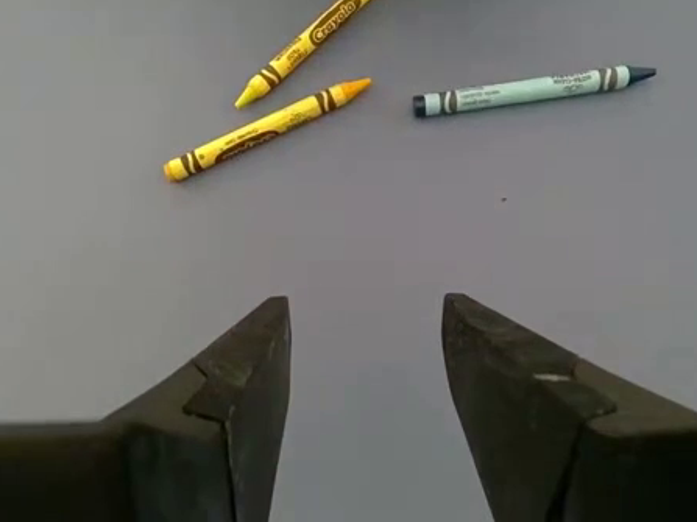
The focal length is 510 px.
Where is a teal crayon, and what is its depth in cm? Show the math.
Pixel: (534, 89)
Edges: (414, 107), (655, 72)
Span in pixels = sqrt((655 - 414)^2 + (107 - 72)^2) = 244 px
Physical span: about 9.2 cm
Depth = focal length * physical span / span in pixels = 510 * 9.2 / 244 = 19.2 cm
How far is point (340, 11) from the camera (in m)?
0.216
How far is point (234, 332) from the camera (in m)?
0.086
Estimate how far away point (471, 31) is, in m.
0.211
